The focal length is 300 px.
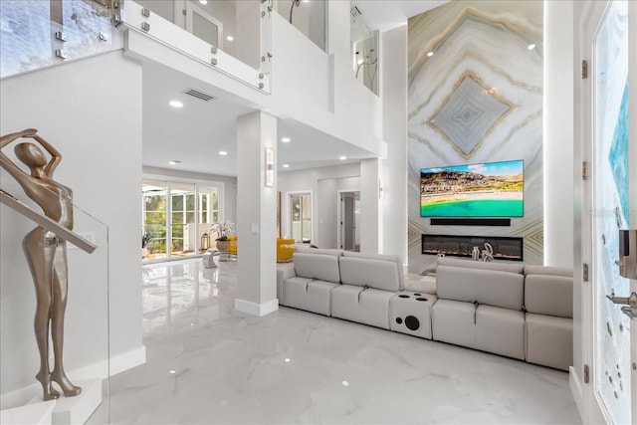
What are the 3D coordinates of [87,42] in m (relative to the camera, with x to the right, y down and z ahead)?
(-1.86, -1.37, 2.39)

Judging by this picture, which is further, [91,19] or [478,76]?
[478,76]

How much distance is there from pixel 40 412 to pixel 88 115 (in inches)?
81.9

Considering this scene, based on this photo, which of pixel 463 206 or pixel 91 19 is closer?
pixel 91 19

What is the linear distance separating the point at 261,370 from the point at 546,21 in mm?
7432

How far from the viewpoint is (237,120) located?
4.28m

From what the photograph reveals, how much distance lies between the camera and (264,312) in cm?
389

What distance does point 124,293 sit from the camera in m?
2.58

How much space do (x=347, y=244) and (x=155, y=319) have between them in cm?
673

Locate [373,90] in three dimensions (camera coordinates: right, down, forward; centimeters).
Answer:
(131, -291, 709)

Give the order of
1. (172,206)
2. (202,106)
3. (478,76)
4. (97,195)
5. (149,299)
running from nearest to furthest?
(97,195)
(202,106)
(149,299)
(478,76)
(172,206)

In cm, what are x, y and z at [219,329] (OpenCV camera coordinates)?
(-114, 135, 341)

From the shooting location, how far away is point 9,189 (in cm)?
199

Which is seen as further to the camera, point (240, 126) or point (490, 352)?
point (240, 126)

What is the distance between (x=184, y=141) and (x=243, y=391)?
483 centimetres

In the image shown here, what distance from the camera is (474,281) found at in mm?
2969

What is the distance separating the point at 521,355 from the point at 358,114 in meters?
5.01

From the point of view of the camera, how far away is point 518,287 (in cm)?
276

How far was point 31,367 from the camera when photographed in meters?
2.03

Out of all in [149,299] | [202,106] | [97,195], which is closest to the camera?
[97,195]

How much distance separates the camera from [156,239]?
8555mm

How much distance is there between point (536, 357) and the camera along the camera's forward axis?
8.37 feet

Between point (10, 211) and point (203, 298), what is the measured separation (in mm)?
3122
